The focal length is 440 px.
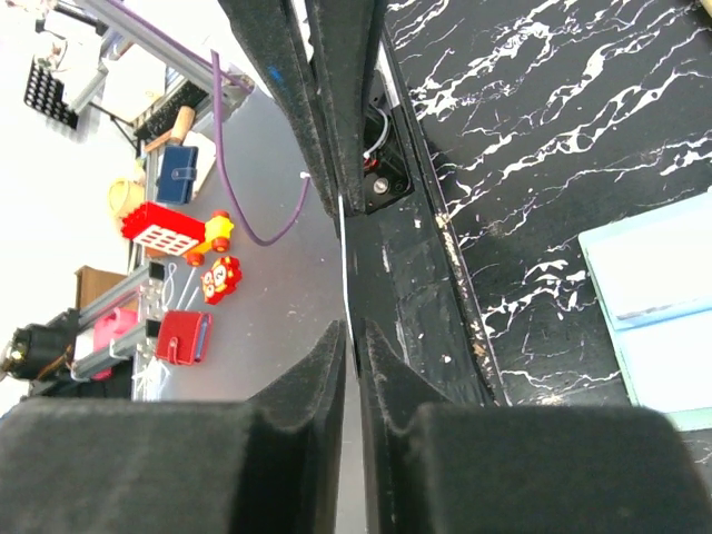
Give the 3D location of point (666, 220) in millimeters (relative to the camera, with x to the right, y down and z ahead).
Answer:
(234, -38, 325)

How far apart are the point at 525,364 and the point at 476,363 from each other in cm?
4.5

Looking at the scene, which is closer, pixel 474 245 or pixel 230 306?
pixel 474 245

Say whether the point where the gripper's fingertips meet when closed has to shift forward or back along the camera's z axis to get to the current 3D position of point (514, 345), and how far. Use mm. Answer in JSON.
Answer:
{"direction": "forward", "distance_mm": 225}

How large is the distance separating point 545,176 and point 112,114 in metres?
0.964

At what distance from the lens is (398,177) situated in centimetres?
49.9

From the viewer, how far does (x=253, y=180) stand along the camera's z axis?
680 mm

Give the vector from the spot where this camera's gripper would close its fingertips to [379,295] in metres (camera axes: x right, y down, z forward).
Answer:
(0.027, 0.006, 0.323)

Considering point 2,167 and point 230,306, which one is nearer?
point 230,306

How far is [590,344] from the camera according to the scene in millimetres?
340

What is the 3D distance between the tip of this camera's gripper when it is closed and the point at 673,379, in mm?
263

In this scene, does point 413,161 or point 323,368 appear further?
point 413,161

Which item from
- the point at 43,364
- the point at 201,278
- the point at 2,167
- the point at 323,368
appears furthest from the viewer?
the point at 2,167

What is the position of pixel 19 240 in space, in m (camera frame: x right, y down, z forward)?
(-1.581, -0.143, 2.022)

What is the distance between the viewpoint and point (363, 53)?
0.107 metres

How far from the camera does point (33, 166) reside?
7.173 feet

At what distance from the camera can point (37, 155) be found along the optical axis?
7.273 ft

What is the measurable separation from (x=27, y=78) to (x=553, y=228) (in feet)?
9.560

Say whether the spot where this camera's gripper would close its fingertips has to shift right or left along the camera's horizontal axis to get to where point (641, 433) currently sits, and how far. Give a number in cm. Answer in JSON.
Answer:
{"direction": "right", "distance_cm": 2.3}

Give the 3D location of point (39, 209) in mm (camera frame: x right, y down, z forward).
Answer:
(-1569, -306, 2134)

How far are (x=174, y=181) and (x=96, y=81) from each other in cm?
63.8

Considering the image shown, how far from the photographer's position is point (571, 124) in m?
0.397

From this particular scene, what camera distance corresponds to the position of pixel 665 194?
0.336 meters

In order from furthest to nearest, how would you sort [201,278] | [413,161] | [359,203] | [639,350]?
[201,278] > [413,161] > [639,350] > [359,203]

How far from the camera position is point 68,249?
218.3cm

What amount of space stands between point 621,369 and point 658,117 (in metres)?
0.210
